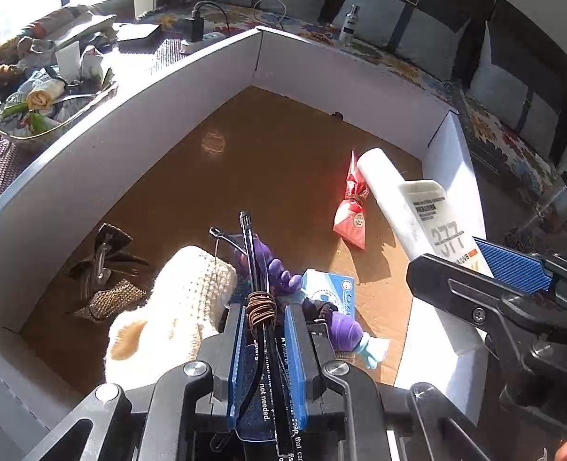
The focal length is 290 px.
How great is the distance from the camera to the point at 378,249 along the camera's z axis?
0.278m

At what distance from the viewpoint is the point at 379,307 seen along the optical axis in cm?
24.1

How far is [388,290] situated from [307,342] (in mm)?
187

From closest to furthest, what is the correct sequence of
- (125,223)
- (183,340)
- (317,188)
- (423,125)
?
1. (183,340)
2. (125,223)
3. (317,188)
4. (423,125)

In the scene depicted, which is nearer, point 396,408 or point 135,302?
point 396,408

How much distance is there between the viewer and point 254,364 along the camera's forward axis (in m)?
0.130

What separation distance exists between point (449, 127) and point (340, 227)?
0.696 ft

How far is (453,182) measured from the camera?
25.9 centimetres

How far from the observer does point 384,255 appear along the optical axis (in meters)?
0.276

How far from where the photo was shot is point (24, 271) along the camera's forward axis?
0.145 m

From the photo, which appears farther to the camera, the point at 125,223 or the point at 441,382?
the point at 125,223

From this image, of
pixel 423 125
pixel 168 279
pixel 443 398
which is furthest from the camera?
pixel 423 125

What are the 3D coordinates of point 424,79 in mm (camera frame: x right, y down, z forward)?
(547, -573, 901)

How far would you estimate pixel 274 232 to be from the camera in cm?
26.1

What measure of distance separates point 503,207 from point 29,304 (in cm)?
65.8

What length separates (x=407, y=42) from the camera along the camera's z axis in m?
0.925

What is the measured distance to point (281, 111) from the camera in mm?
380

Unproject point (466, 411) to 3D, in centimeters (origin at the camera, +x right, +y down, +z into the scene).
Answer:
(9.8, 9.2, 10.7)

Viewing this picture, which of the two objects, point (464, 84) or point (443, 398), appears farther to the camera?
point (464, 84)

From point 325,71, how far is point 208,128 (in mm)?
182

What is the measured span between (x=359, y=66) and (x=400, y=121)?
0.096 metres

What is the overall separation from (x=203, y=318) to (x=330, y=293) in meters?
0.108

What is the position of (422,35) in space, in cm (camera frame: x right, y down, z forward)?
(58.2, -79.4, 88.6)
